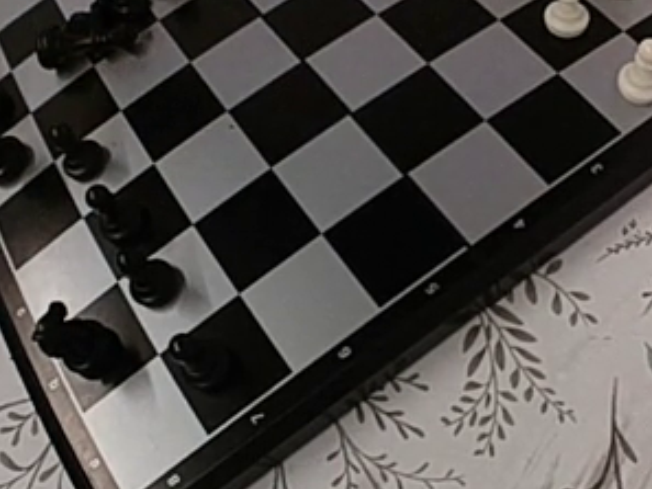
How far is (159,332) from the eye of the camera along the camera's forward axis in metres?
0.232

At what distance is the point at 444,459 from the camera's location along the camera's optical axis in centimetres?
21.1

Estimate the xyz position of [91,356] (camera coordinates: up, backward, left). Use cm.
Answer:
(-3.4, -22.7, 7.4)

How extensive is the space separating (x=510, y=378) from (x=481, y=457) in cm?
2.6

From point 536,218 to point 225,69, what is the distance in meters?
0.127

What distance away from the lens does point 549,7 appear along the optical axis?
9.70 inches

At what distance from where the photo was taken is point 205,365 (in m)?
0.215

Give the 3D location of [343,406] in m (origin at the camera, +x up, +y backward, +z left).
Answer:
(-0.047, -0.214, -0.005)

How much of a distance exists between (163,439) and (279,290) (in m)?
0.057

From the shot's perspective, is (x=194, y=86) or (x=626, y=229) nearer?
(x=626, y=229)

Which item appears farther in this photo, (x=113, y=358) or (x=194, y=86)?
(x=194, y=86)

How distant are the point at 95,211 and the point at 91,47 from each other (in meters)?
0.086

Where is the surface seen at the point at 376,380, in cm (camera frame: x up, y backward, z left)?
(-4.0, -21.5, -1.4)

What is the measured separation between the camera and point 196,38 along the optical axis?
283mm

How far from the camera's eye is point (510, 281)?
0.719ft

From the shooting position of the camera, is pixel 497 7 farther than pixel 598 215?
Yes

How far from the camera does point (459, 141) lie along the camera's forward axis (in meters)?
0.237

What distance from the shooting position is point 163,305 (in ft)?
0.773

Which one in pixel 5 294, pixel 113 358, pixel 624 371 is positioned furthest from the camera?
pixel 5 294

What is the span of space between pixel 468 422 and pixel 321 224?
76 millimetres

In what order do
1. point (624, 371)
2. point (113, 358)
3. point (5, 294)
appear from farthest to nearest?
point (5, 294)
point (113, 358)
point (624, 371)

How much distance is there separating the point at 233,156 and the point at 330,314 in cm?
6.9

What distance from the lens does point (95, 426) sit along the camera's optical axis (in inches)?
8.79
